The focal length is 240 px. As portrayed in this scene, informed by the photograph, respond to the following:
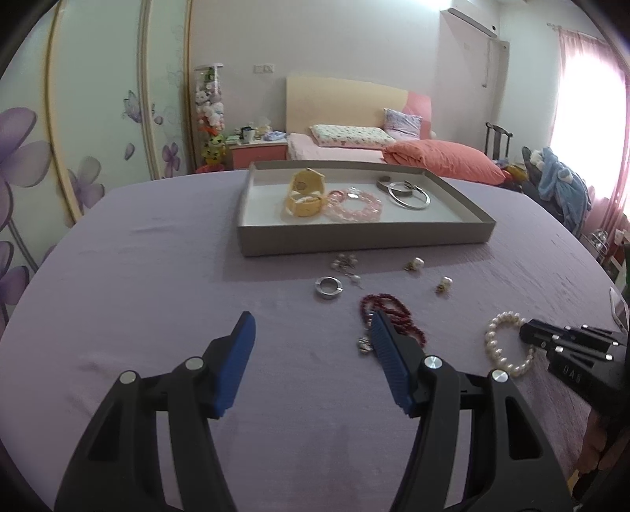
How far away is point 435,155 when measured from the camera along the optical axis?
3.685 feet

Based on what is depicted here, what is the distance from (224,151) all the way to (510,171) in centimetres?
267.2

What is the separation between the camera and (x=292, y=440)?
109 millimetres

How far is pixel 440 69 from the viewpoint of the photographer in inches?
68.46

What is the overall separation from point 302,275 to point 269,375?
0.324ft

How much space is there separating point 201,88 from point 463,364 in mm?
2216

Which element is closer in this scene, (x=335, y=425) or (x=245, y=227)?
(x=335, y=425)

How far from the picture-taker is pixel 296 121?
1.913 metres

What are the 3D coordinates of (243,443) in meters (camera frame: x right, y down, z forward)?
(-0.041, 0.107, 0.104)

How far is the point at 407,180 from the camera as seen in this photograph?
0.418 m

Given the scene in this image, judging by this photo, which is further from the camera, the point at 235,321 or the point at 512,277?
the point at 512,277

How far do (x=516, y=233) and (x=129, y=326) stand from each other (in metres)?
0.555

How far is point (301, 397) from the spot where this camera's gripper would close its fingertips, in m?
0.053

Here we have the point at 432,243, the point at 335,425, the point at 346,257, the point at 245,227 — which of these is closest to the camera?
the point at 335,425

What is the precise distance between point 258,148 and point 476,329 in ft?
6.302

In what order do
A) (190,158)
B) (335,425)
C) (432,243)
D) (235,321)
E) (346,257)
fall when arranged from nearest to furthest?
(335,425), (235,321), (346,257), (432,243), (190,158)

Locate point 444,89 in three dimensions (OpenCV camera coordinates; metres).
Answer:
(1.432, -1.837, 1.897)

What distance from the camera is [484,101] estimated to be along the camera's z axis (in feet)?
6.473

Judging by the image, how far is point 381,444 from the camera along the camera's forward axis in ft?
0.349

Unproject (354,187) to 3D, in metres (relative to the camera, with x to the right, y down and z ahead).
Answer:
(0.066, -0.114, 0.381)

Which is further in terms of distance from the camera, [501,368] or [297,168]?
[297,168]

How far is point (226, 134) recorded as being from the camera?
1913 mm

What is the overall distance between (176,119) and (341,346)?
6.646 ft

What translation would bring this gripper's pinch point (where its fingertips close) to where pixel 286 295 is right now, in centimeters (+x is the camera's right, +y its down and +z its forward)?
(-2.2, -0.3, 6.8)

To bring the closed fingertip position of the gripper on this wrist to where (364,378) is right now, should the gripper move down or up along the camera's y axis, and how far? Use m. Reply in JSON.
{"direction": "down", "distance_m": 0.045}

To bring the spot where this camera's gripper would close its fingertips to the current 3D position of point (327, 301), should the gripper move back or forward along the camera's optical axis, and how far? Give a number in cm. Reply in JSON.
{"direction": "forward", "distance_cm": 6.5}

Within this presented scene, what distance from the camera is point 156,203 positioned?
1.064ft
